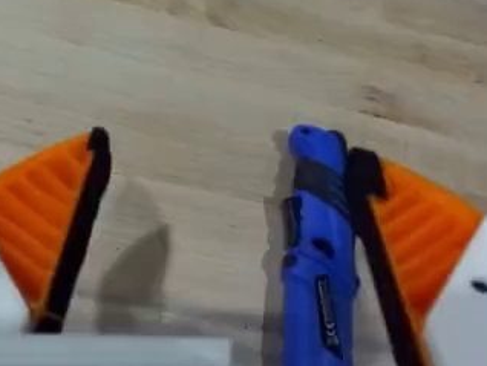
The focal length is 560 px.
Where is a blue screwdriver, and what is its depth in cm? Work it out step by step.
Location: (317, 261)
Opposite edges: (284, 267), (354, 267)
Size in the image = 354 - 284 = 70 px
Physical size: about 4.7 cm
Distance from the camera = focal length * physical size / size in the image = 560 * 4.7 / 70 = 37.6 cm
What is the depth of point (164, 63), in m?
0.440
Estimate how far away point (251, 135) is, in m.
0.432
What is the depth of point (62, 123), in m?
0.411
